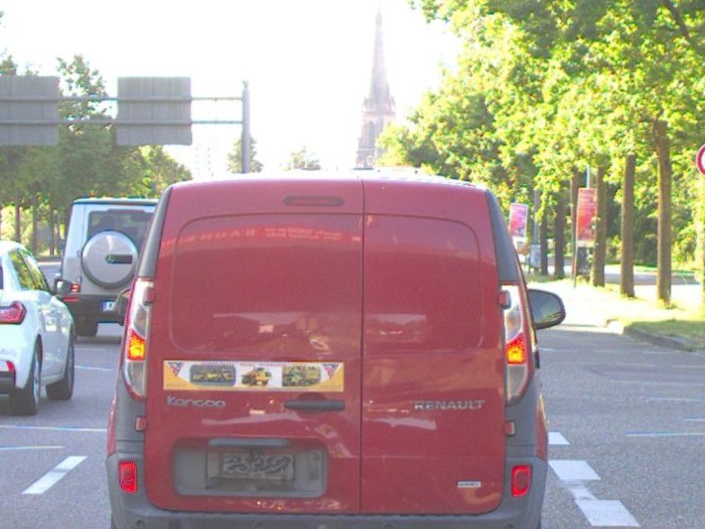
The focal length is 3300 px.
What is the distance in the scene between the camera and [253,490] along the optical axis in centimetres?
1247

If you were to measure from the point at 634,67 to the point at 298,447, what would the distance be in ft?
177

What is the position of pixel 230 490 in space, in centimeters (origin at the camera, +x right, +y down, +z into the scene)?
(-46, 85, 1247)

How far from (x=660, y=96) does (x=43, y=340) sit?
38.2 m

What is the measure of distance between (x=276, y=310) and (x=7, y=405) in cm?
1445

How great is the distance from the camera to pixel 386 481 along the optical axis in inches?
488

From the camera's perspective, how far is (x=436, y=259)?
40.9 feet

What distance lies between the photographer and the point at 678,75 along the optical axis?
2449 inches

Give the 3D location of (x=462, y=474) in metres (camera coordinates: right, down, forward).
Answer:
(0.42, 0.78, 12.41)

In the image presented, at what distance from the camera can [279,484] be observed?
1242cm

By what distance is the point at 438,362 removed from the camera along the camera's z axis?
40.9 ft

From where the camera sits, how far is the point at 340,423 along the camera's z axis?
40.6ft

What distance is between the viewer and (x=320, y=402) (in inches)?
488

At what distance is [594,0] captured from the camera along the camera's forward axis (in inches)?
2199

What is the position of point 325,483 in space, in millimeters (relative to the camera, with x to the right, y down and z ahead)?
(-104, 819, 12412)
